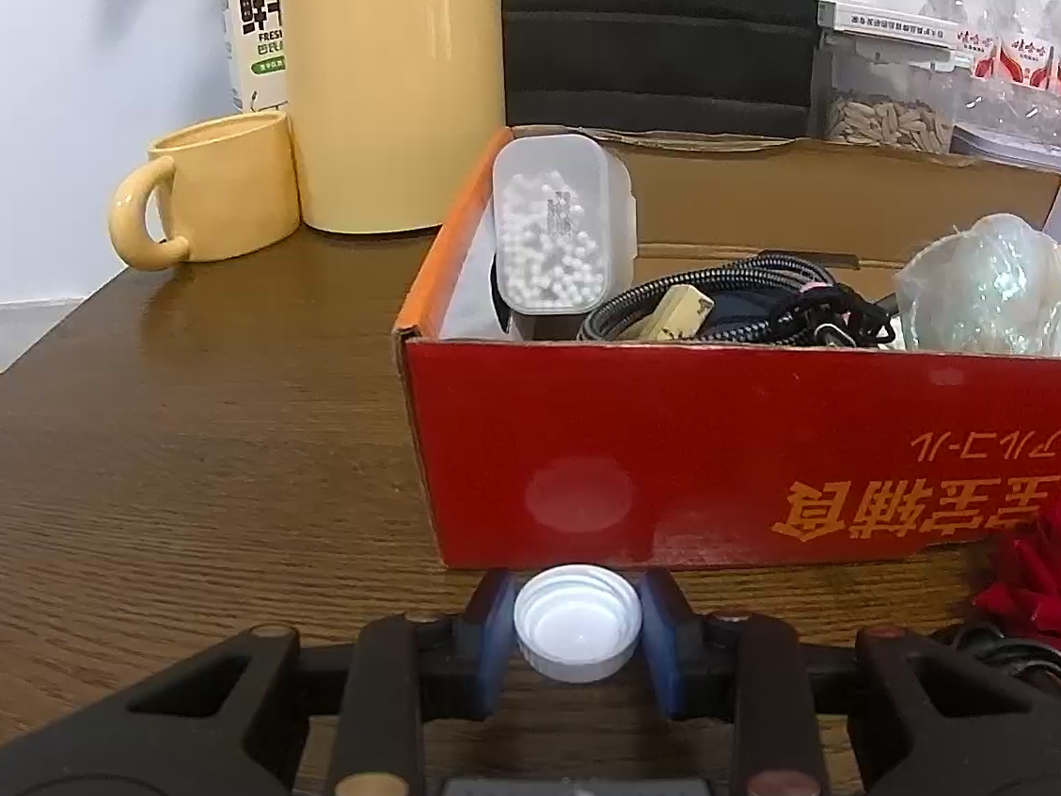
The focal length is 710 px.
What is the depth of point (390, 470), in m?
0.223
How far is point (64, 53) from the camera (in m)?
0.558
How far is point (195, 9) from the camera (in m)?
0.545
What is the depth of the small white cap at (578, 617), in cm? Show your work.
True size: about 2.4 cm
Endpoints: (578, 565), (578, 684)
Size in pixels = 684 - 565 = 119 px
Distance from the camera = focal length * true size / size in pixels = 710 * 2.4 / 119 = 14.3 cm
